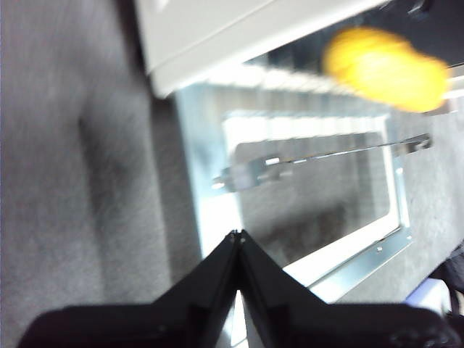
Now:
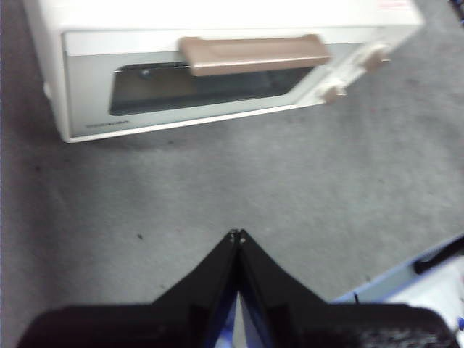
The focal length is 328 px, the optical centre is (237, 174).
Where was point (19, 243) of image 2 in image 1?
[26, 267]
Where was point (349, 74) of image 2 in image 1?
out of view
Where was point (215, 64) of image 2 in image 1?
out of view
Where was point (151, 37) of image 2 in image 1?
out of view
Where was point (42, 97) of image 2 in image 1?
out of view
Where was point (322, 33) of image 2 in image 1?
out of view
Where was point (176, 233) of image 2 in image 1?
hidden
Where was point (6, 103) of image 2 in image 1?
out of view
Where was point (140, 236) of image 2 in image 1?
hidden
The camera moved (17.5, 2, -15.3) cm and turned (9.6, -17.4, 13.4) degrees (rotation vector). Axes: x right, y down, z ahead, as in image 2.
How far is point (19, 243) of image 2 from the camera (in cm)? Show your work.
Same point in image 1: (26, 267)
Lens distortion: small
Without the rotation = (26, 267) rotated by (-9.6, 17.4, -13.4) degrees = (167, 348)
Disparity in x = 167 − 19 = 148 px
Pixels from centre = 167 − 237 = -70 px
Depth = (focal length × move right − pixels from centre × move ahead) / disparity = (328 × 17.5 − (-70) × (-15.3)) / 148 = (5740 − 1071) / 148 = 4669 / 148 = 31.5 cm
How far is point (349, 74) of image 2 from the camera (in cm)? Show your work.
Same point in image 1: out of view, so can't triangulate
Depth by eye ≈ 41.5 cm
